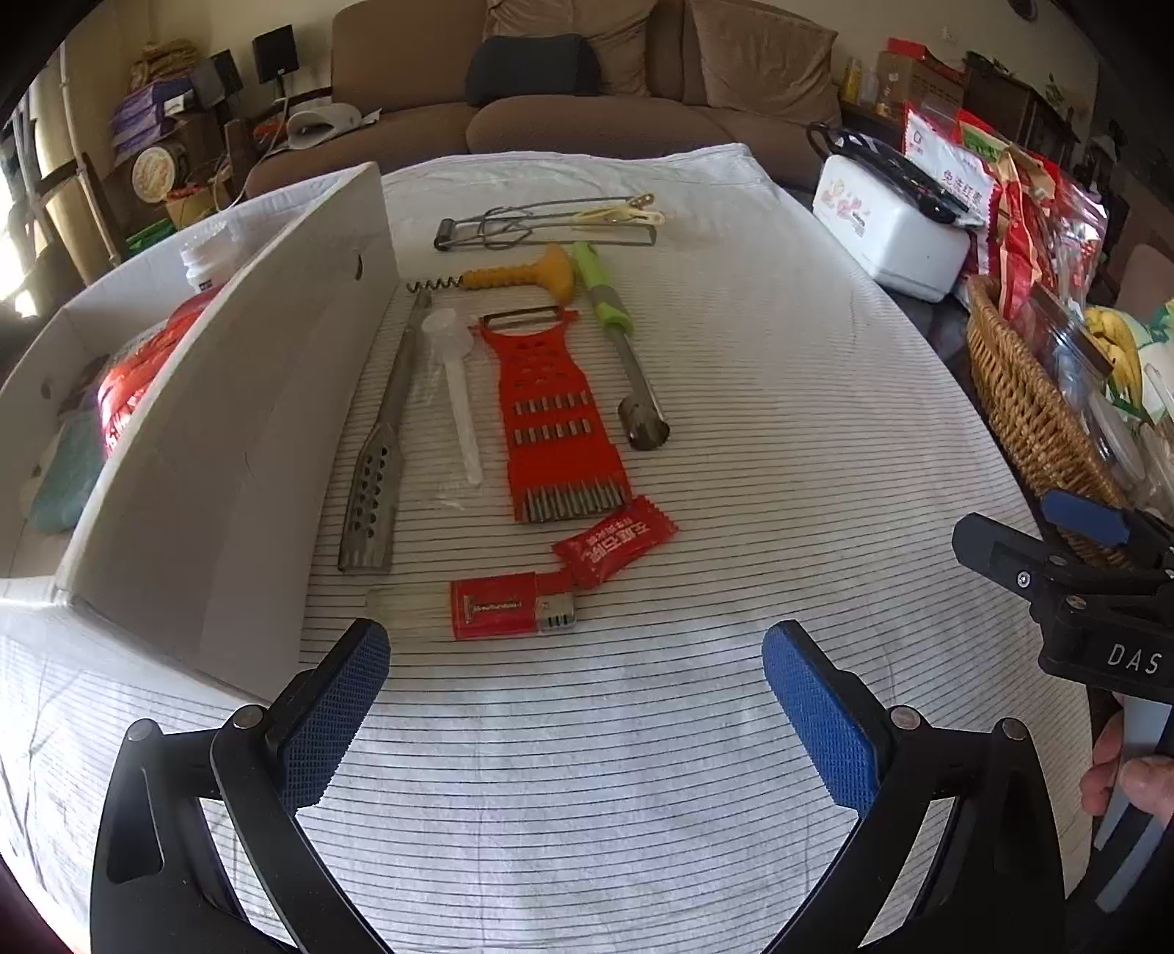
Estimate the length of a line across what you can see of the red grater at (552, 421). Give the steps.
Real span ≈ 4.6 cm
Endpoints: (504, 430), (599, 413)
Span in pixels = √((599 - 504)² + (430 - 413)²) = 97 px
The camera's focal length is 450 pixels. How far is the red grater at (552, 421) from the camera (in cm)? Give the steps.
Depth = focal length × real span / span in pixels = 450 × 4.6 / 97 = 21.3 cm
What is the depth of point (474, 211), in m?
0.387
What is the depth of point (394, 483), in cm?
19.4
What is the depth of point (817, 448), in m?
0.218
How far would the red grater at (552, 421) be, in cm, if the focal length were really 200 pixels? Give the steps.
Depth = focal length × real span / span in pixels = 200 × 4.6 / 97 = 9.5 cm
